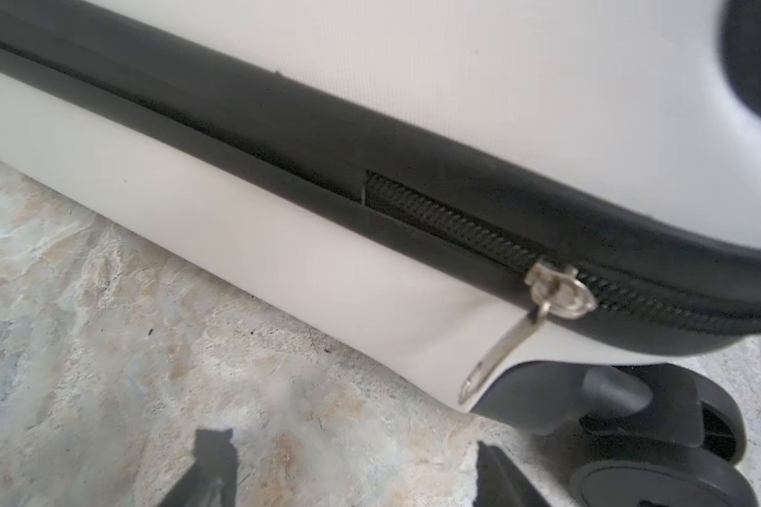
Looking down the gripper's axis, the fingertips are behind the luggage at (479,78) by 1.4cm.
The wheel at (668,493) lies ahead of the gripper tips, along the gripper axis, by 2.1cm.
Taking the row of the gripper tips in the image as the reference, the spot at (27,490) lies below it.
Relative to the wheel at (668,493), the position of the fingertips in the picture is higher.
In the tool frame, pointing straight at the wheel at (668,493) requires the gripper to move down.
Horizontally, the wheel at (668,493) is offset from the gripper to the right.
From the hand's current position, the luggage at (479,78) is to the right.
